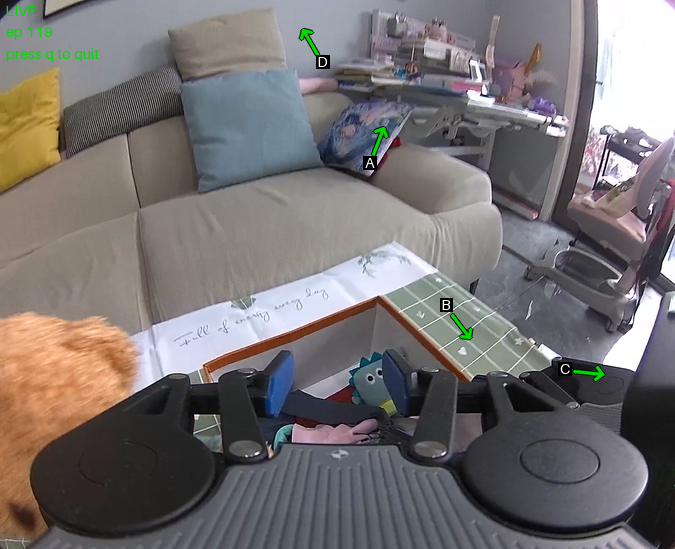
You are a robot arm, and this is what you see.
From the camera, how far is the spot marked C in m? Approx. 0.134 m.
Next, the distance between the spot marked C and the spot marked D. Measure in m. Approx. 1.515 m.
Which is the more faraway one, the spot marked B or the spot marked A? The spot marked A.
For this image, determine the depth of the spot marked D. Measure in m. Approx. 1.051 m.
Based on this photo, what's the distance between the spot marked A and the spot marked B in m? Approx. 0.777 m.
